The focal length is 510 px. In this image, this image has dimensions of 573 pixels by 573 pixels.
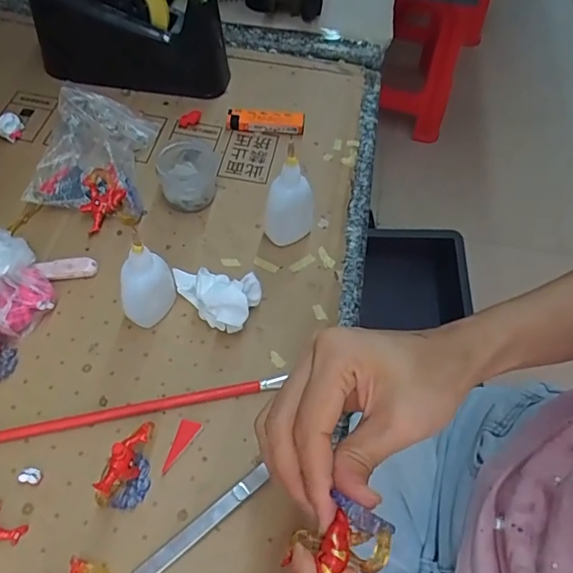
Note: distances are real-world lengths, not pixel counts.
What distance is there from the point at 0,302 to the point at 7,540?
0.164m

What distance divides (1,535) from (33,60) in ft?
1.668

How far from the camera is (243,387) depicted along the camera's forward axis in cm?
37.8

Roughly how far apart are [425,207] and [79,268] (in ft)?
4.573

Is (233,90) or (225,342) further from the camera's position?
(233,90)

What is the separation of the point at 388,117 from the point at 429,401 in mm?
1517

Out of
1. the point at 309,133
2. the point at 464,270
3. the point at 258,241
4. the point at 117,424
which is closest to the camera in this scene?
the point at 117,424

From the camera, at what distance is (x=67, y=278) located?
1.371ft

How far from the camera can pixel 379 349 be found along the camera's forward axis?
0.248m

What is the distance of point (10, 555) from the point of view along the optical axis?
0.314 m

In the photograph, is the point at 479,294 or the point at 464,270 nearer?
the point at 464,270

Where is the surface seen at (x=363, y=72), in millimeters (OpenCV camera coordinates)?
(94, -262, 624)

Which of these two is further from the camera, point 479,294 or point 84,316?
point 479,294

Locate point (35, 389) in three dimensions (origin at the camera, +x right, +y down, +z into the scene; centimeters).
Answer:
(-18.6, 7.7, 37.1)

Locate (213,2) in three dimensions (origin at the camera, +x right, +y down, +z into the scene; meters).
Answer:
(-0.076, -0.296, 0.522)

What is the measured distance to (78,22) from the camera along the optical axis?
52.2cm

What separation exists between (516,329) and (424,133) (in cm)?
157.0

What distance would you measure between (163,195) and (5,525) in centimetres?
29.3

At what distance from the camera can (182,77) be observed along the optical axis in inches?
22.14

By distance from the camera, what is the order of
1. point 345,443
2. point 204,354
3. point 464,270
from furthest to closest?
point 464,270, point 204,354, point 345,443

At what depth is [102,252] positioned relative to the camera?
0.440 m

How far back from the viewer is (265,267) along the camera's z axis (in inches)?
17.40

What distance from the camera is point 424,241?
46.01 inches
